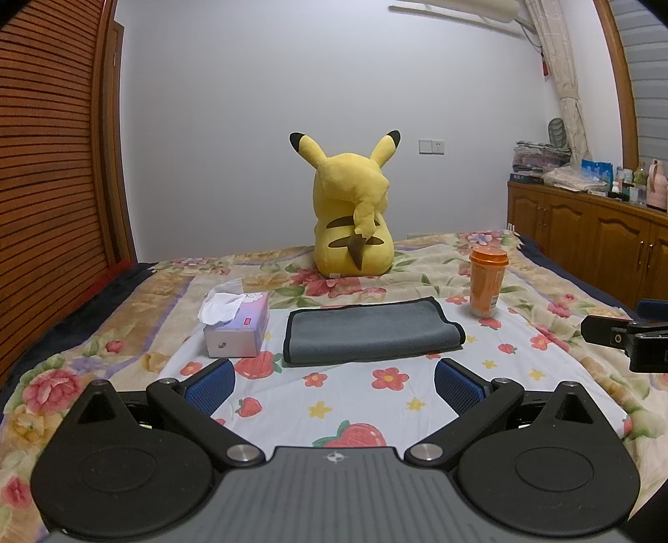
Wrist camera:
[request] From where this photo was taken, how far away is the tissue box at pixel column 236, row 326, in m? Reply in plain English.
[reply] About 0.483 meters.
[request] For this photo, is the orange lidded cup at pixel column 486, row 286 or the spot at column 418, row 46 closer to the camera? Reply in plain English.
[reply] The closer one is the orange lidded cup at pixel column 486, row 286.
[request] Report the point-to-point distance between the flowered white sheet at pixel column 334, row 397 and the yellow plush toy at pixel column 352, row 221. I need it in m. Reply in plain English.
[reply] 0.556 meters or so.
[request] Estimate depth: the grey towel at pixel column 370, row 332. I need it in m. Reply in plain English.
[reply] Its depth is about 0.534 meters.
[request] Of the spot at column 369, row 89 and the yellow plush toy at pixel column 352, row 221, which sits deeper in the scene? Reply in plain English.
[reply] The spot at column 369, row 89, I'd say.
